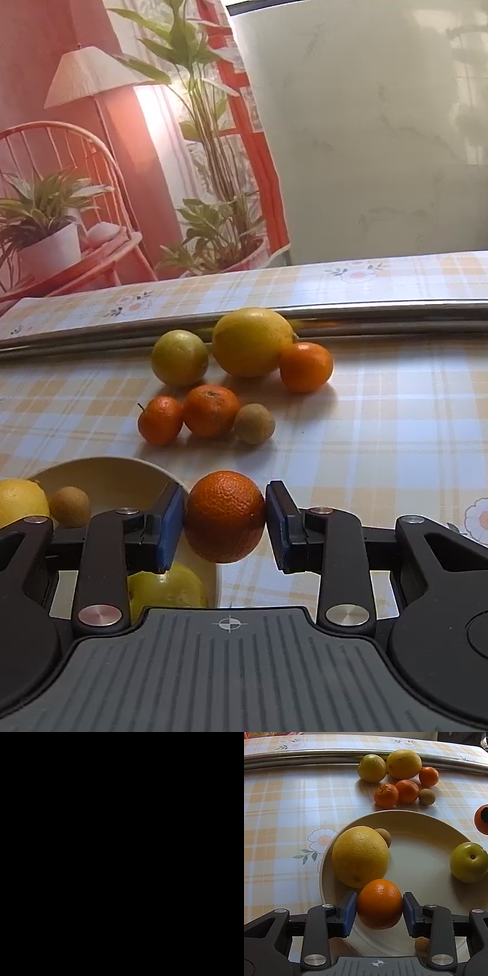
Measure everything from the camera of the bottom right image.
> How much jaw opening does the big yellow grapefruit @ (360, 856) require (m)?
Probably around 0.051 m.
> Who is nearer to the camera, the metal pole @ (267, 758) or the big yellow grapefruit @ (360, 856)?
The big yellow grapefruit, it seems.
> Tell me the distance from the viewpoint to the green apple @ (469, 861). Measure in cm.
21.7 cm or so.
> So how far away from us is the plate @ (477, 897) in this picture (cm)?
Somewhere near 22.6 cm.
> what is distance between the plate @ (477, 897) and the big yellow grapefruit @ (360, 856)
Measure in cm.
Around 14.7 cm.
